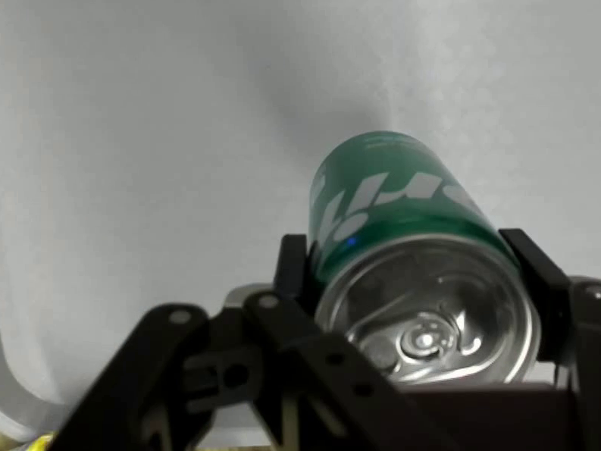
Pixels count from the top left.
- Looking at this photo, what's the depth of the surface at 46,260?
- 301 millimetres
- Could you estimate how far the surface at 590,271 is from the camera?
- 305 millimetres
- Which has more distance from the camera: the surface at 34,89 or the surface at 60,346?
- the surface at 60,346
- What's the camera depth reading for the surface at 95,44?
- 265 millimetres
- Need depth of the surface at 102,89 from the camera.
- 272 millimetres
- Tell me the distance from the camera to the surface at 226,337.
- 117 millimetres
